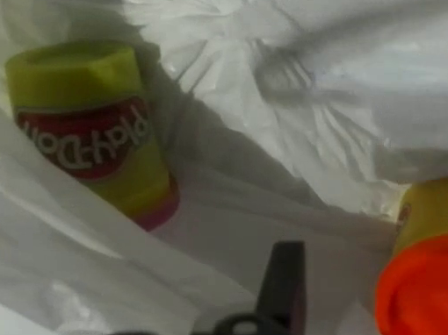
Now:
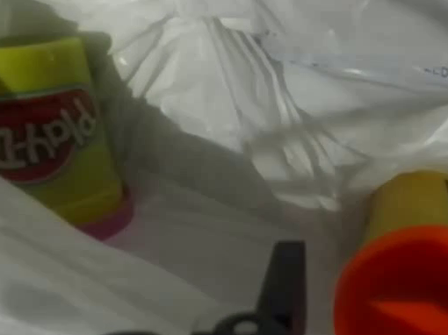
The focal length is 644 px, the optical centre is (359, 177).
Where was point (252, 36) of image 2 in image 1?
[289, 52]
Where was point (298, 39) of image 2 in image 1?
[328, 55]
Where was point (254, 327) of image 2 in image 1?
on the gripper
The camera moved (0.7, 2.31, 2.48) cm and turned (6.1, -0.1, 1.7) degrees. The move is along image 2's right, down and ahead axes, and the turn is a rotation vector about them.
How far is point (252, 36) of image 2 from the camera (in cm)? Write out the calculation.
Match in image 1: (289, 52)
Lens distortion: small
Without the rotation = (289, 52) rotated by (-6.1, 0.1, -1.7) degrees = (289, 124)
Shift in y = 124 - 36 = 88 px
Pixels from centre = 124 - 177 = -53 px
Depth = (focal length * move down - pixels from centre * move ahead) / shift = (644 * 2.31 - (-53) * 2.48) / 88 = (1487.64 - (-131.44)) / 88 = 1619.08 / 88 = 18.4 cm
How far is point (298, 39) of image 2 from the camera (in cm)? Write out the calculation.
Match in image 1: (328, 55)
Lens distortion: small
Without the rotation = (328, 55) rotated by (-6.1, 0.1, -1.7) degrees = (327, 126)
Shift in y = 126 - 39 = 87 px
Pixels from centre = 126 - 177 = -51 px
Depth = (focal length * move down - pixels from centre * move ahead) / shift = (644 * 2.31 - (-51) * 2.48) / 87 = (1487.64 - (-126.48)) / 87 = 1614.12 / 87 = 18.6 cm
